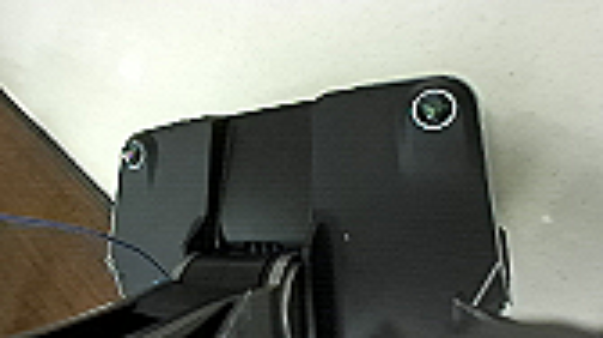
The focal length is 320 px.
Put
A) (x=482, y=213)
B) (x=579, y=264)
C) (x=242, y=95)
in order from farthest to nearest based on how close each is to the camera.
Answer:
(x=242, y=95) > (x=579, y=264) > (x=482, y=213)

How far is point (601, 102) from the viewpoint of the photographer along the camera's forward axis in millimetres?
585

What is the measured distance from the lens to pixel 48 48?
1201mm

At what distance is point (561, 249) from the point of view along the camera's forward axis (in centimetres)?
58.9

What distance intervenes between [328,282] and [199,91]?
2.286ft

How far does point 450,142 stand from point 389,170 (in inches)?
3.33

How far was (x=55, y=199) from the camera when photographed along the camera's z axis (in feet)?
3.47

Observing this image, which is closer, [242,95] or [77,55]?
[242,95]

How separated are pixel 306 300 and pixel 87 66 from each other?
1.14 meters

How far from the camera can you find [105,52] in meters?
1.08

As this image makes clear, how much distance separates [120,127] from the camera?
1028 millimetres

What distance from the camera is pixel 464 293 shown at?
1.266 ft

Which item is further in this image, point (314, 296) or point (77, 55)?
point (77, 55)

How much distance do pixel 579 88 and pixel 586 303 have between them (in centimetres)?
38.9

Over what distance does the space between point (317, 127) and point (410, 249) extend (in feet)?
0.71

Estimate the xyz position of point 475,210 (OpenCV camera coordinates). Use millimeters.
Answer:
(213, 51, 396)

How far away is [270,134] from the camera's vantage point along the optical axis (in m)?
0.57

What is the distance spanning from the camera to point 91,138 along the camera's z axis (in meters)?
1.07

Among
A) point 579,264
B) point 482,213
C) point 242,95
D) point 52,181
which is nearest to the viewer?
point 482,213

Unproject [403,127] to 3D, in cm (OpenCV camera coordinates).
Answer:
(14.0, -5.6, 44.2)

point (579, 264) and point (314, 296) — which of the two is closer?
point (314, 296)

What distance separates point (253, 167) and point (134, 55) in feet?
2.41

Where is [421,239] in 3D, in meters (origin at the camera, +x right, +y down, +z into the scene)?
(0.153, 0.090, 0.412)
